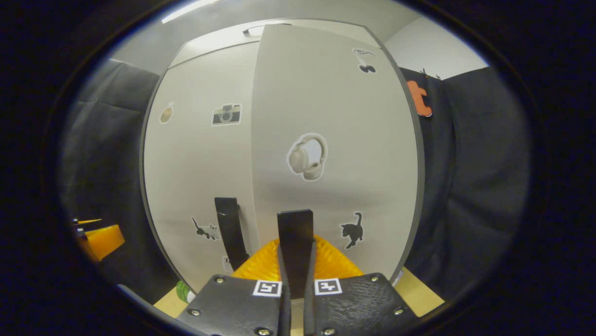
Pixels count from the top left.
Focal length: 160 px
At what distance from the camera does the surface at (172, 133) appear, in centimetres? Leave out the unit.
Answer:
19.1
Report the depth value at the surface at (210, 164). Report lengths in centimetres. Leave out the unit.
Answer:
19.7
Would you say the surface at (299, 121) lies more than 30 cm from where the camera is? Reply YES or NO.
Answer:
NO
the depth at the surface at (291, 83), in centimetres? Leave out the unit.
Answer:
19.7
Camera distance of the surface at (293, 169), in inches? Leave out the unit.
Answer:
7.8
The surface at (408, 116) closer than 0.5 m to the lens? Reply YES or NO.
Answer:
YES
